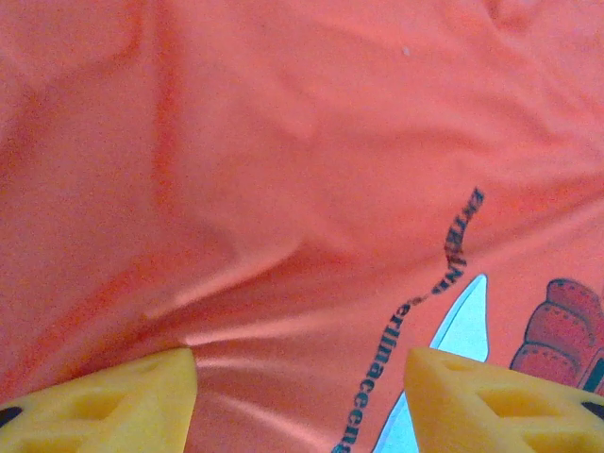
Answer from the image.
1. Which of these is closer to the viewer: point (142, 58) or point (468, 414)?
point (468, 414)
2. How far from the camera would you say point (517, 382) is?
approx. 0.070 meters
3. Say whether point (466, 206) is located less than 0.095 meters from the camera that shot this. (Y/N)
N
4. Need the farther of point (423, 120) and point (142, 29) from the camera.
point (423, 120)
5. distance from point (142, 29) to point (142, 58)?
approx. 0.006 meters
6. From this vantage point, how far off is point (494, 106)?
approx. 0.128 meters
